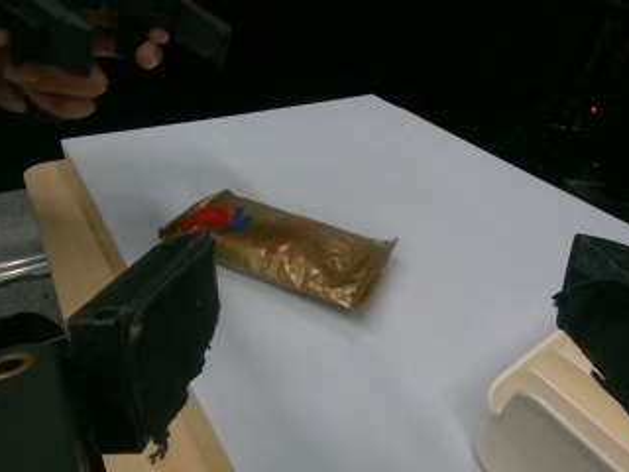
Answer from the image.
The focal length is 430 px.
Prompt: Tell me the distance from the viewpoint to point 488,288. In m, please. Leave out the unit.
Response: 0.372

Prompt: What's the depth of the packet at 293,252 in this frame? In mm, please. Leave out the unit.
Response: 353

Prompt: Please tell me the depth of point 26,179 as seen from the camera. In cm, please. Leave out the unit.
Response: 50.3

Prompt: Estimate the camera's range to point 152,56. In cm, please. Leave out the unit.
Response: 29.9

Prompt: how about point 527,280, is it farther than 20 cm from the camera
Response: yes

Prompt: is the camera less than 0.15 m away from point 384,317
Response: no

